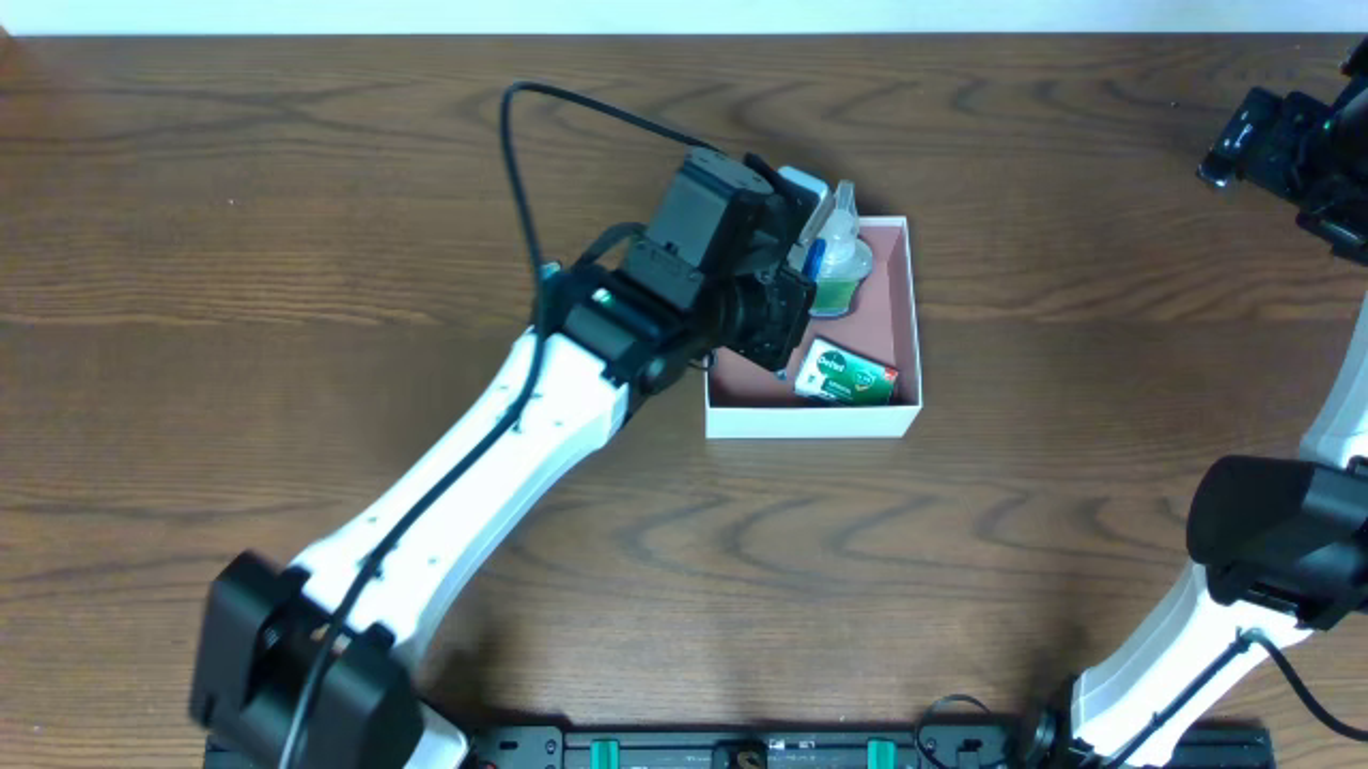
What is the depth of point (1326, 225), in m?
0.623
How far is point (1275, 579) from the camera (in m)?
0.513
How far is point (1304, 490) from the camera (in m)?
0.443
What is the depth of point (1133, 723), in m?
0.635
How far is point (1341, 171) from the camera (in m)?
0.575
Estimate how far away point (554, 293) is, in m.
0.530
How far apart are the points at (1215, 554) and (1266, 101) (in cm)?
33.0
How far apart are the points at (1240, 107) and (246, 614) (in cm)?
67.1
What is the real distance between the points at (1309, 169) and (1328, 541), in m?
0.264
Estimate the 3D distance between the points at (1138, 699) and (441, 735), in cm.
45.1
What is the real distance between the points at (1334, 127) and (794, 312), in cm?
33.8
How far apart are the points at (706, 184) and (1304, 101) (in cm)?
40.5
